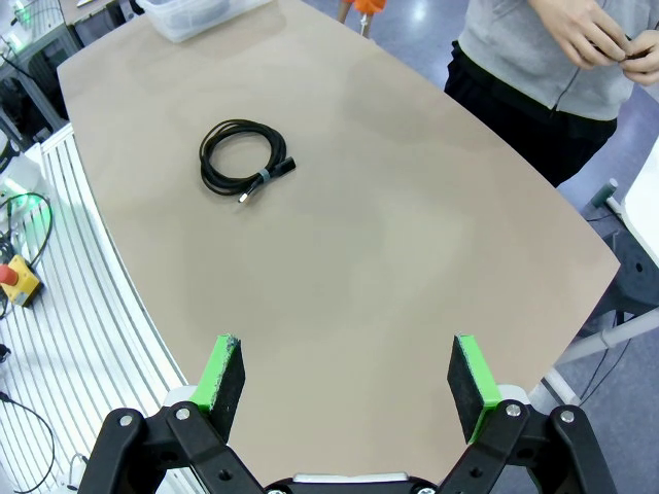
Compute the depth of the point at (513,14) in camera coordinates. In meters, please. 0.463 m
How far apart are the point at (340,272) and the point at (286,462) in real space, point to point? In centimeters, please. 24.1 cm
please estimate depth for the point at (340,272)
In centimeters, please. 46.9 cm
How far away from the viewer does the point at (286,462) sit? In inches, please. 14.8 in
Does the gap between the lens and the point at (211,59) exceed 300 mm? yep
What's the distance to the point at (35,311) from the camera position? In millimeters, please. 597 mm
